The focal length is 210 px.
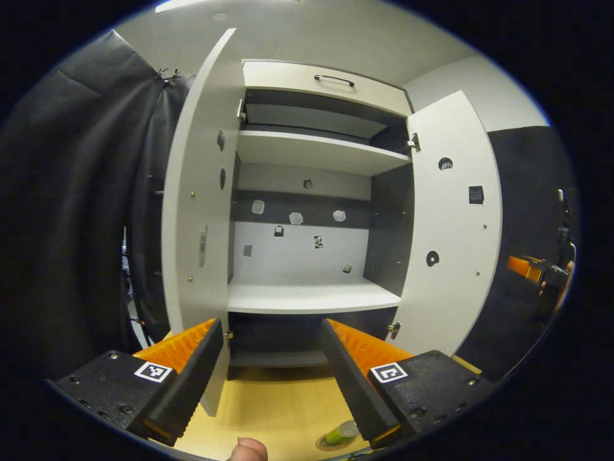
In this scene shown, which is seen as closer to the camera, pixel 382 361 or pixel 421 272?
pixel 382 361

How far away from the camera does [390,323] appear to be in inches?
19.74

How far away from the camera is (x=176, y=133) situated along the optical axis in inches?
5.44

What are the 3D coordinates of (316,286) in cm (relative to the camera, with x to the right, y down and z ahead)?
(3.4, 19.4, 60.8)

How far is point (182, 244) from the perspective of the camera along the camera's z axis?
0.162 meters

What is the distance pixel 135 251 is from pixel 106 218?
212 millimetres

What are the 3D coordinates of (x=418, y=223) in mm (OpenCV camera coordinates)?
(281, -19, 457)

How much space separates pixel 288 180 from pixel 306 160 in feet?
0.352

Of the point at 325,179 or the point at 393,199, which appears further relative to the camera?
the point at 325,179

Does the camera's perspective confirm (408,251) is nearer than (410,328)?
No

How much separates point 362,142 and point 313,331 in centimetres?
80.3

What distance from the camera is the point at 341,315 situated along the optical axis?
62.7 cm

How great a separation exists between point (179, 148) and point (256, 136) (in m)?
0.314

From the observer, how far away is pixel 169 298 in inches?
5.82

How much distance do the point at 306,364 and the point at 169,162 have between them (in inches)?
22.77

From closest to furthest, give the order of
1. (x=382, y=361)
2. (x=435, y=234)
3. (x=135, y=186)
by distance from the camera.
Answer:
(x=382, y=361), (x=435, y=234), (x=135, y=186)

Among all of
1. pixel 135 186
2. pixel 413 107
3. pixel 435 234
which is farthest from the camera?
pixel 135 186

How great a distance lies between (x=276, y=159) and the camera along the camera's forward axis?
58.8 cm

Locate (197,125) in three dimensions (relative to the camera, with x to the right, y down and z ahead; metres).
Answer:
(-0.103, -0.120, 0.156)

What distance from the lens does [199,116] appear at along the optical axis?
15.4cm

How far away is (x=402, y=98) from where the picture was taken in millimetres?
456

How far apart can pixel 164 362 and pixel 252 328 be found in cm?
62.5

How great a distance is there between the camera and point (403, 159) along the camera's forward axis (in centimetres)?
48.7
